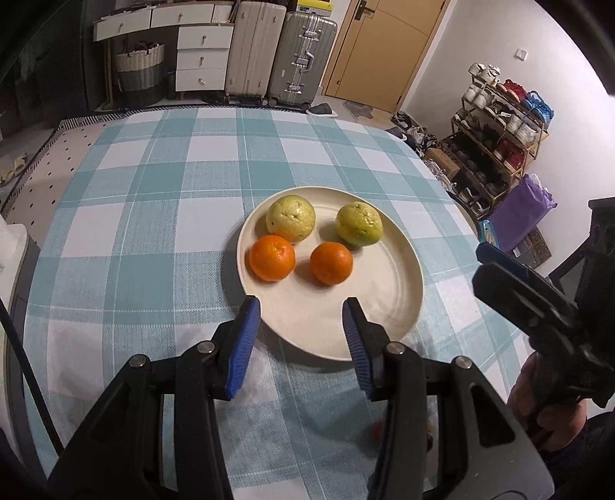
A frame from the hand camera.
(1) How do the desk near (x=154, y=215) and the spot at (x=304, y=72) compare, which is closer to the camera?
Solution: the desk near (x=154, y=215)
(2) Which is closer to the camera if you compare the round cream plate near (x=400, y=292) and the spot at (x=209, y=53)?
Solution: the round cream plate near (x=400, y=292)
(3) Estimate the distance between the camera and the spot at (x=465, y=97).
Solution: approximately 1.231 metres
